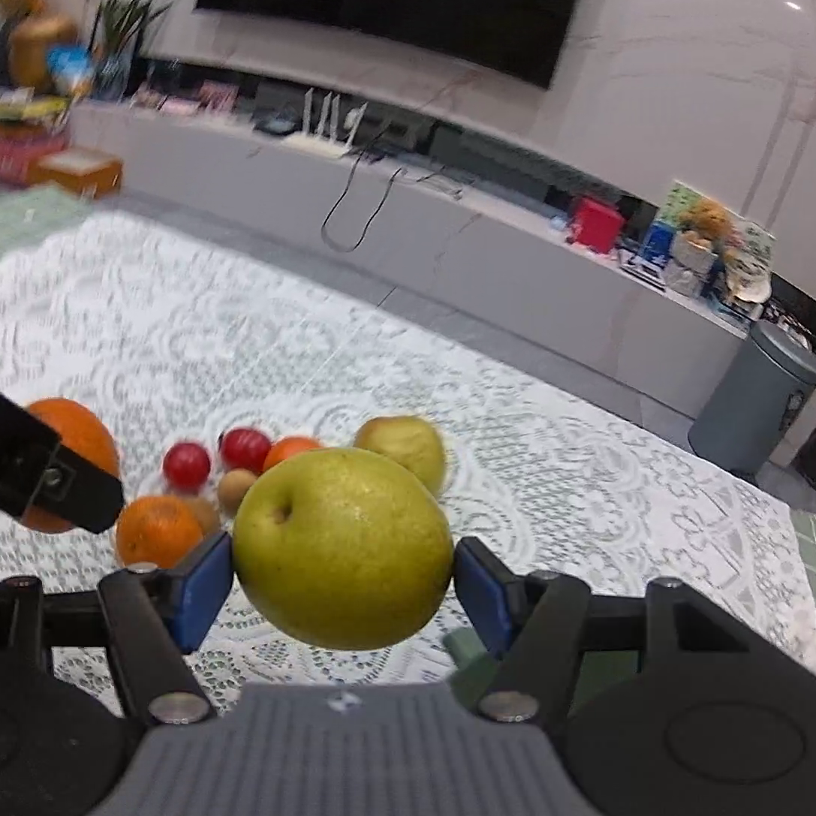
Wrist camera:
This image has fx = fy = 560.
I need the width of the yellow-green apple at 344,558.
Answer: Something like 5.4 cm.
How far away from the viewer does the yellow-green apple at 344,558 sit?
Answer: Its depth is about 12.2 cm.
